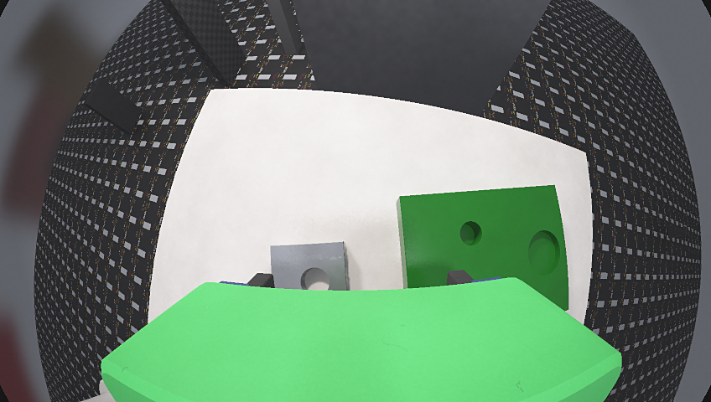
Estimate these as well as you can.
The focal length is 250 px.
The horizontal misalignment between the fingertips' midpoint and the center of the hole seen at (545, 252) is 18 cm.
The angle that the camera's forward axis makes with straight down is 14 deg.
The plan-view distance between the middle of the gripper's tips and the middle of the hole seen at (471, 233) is 10 cm.
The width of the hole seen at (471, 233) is 2 cm.
